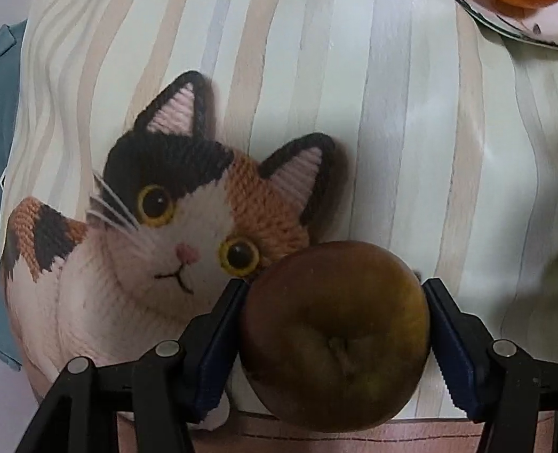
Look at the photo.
[INFO] distant one of pixel (x=199, y=436), the brown apple at (x=334, y=334): pixel (x=199, y=436)
[INFO] pixel (x=312, y=72) camera depth (cm): 11
[INFO] depth reading for pixel (x=501, y=44) (cm): 10
[INFO] estimated 3D distance, pixel (x=448, y=26) to the brown apple at (x=334, y=334) (cm): 12
[INFO] far object pixel (x=396, y=350) vs pixel (x=158, y=223): pixel (x=158, y=223)
[INFO] camera range to pixel (x=448, y=26) (cm): 10
[INFO] Euclidean pixel (x=501, y=44)–pixel (x=250, y=57) (cm): 11
[INFO] estimated depth of pixel (x=250, y=57) (cm): 12
